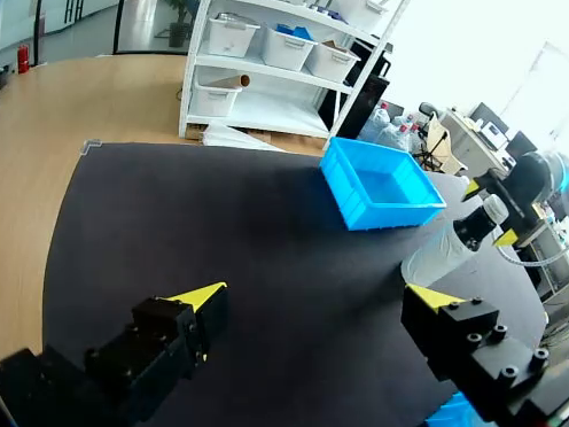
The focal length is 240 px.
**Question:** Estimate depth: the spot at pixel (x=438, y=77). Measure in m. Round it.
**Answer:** 1.8

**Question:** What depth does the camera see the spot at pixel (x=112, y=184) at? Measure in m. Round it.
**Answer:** 0.3

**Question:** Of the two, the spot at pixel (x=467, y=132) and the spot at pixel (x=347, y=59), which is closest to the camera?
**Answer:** spot at pixel (x=347, y=59)

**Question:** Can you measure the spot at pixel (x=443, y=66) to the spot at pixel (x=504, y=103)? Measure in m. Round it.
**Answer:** 1.4

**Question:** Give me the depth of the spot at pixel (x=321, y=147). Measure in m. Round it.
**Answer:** 1.9

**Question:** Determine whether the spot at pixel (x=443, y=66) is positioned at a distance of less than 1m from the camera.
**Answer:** nope

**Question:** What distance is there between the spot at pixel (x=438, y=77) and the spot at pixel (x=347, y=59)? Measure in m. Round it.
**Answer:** 1.4

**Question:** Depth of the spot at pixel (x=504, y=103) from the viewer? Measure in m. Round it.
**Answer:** 2.0

